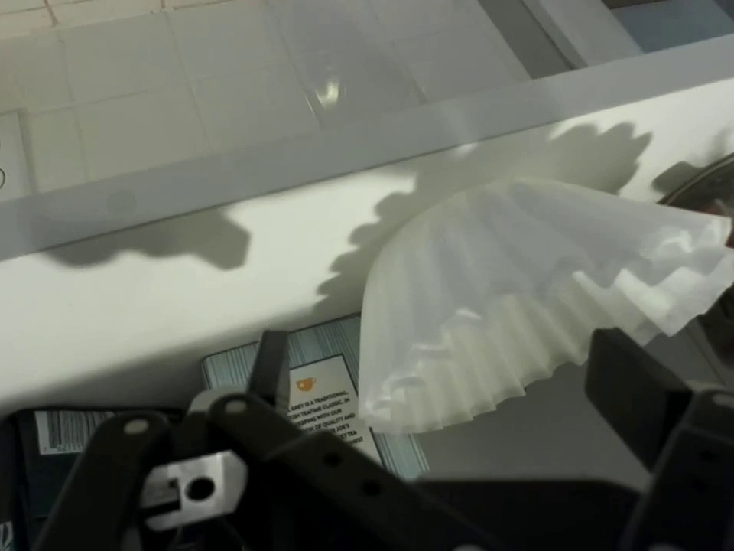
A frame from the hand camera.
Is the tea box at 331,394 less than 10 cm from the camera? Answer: No.
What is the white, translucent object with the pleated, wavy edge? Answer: A paper coffee filter
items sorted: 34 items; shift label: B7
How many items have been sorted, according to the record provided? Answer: 34 items
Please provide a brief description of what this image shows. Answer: A black gripper is positioned over an open white drawer that holds packaged goods and a white, ruffled paper filter.
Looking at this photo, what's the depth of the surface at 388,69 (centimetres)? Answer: 60.5
